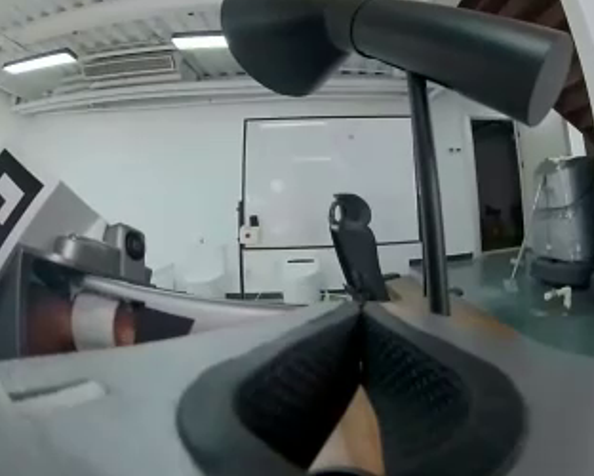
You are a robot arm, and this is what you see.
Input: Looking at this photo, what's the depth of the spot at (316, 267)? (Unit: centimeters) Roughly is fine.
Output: 315 cm
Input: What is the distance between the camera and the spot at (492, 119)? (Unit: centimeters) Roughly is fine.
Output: 326 cm
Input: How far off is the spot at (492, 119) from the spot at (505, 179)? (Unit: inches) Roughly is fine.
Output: 37 in
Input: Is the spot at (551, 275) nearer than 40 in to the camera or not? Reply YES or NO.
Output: NO
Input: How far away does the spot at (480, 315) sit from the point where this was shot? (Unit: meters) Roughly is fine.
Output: 0.76 m
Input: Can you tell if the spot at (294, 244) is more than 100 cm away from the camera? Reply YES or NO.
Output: YES
